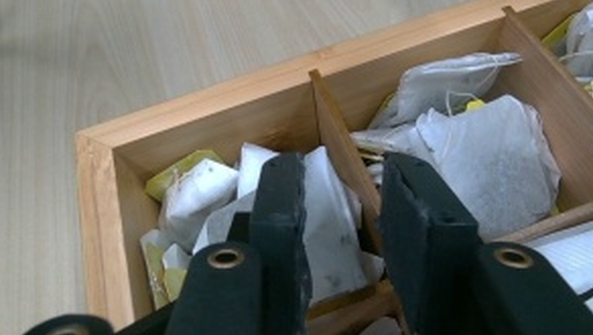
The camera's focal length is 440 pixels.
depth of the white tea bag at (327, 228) 4.3 inches
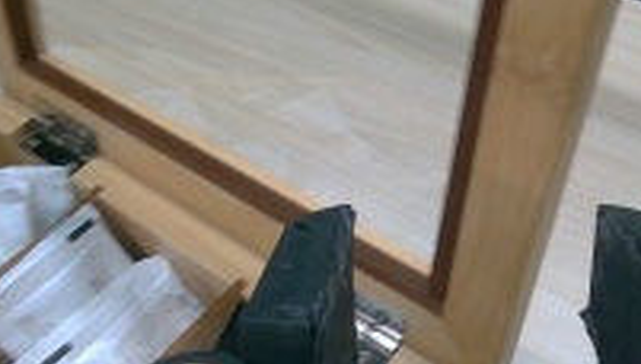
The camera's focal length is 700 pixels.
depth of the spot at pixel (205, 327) 8.2 inches
